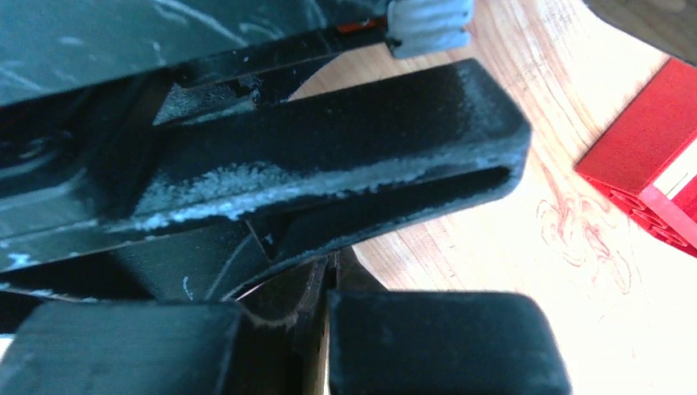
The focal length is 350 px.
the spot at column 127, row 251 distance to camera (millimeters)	73
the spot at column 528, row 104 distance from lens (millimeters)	143
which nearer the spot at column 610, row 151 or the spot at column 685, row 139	spot at column 685, row 139
